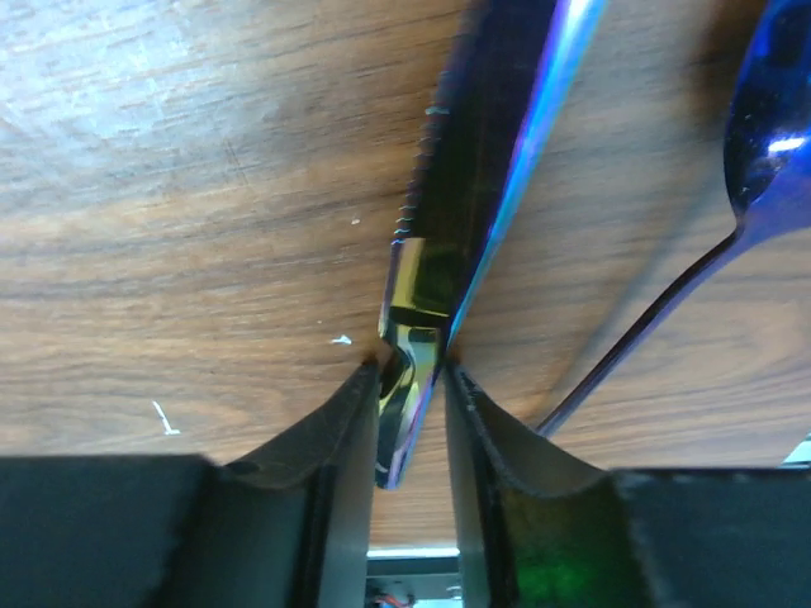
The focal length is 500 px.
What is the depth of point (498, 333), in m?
0.136
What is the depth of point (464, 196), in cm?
9.9
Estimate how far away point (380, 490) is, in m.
0.226
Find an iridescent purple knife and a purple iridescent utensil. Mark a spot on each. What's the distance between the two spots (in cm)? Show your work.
Iridescent purple knife: at (520, 50), depth ~ 7.7 cm
Purple iridescent utensil: at (767, 148), depth ~ 7.7 cm
Difference across the image ~ 4.1 cm
Depth difference = 7.7 - 7.7 = 0.0 cm
Straight-line distance = sqrt(difference across the image**2 + depth difference**2) = sqrt(4.1**2 + 0.0**2) = 4.1 cm
